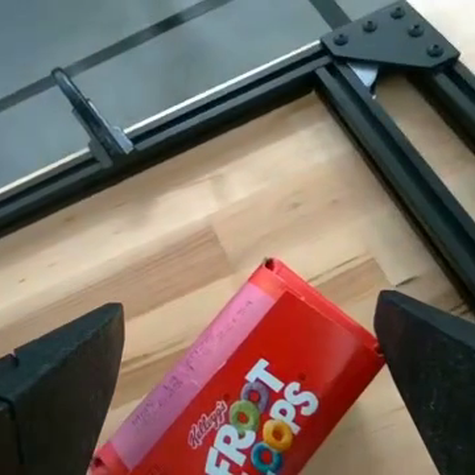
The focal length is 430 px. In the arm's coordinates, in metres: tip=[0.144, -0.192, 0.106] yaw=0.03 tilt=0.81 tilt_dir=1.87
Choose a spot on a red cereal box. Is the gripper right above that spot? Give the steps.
Red cereal box: at (248, 387)
Spot straight below the gripper: (255, 313)
Gap right in the picture: about -0.003 m
Gap up in the picture: about -0.018 m
Picture right, in the arm's axes = (cos(yaw), sin(yaw)) = (cos(0.03), sin(0.03)) = (1.000, 0.030)
Picture up, in the arm's axes = (-sin(yaw), cos(yaw)) = (-0.030, 1.000)
Move = gap right * picture right + gap up * picture up = -0.003 * (1.000, 0.030) + (-0.018) * (-0.030, 1.000) = (-0.002, -0.018) m
New position = tip + move = (0.144, -0.192) + (-0.002, -0.018) = (0.142, -0.210) m
Length of the move = sqrt((-0.002)^2 + (-0.018)^2) = 0.018 m
Lined up (within 0.02 m)? 0.018 < 0.02, so yes
